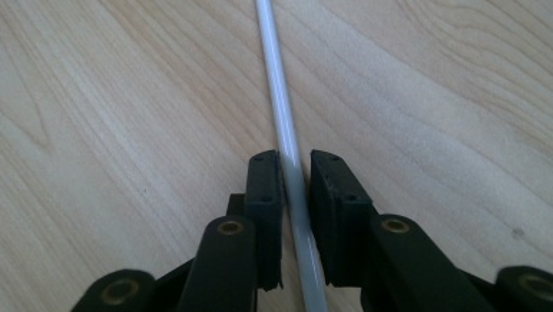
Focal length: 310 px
1. Work out which of the spot at (52, 143) and the spot at (361, 216) is closer to the camera.
The spot at (361, 216)
2. Depth to the thin white chopstick at (272, 69), please.
0.11 m
3. So how far away from us is the spot at (368, 53) in this picture?
0.12 m
4. I need the actual distance from the spot at (52, 143) to the thin white chopstick at (272, 69), not the on-screen one.
0.09 m
